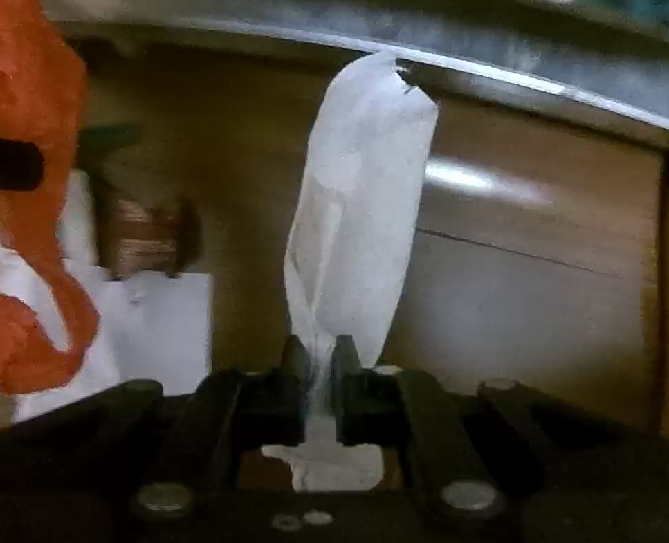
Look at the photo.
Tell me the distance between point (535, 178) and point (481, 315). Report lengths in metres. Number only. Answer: 0.091
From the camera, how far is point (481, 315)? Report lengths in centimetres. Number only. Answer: 30.2
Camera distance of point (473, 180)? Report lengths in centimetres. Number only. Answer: 30.4
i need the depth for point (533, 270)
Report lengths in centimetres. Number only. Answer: 29.8
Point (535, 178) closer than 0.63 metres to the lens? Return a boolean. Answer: true
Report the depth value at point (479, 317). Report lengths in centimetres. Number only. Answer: 30.3
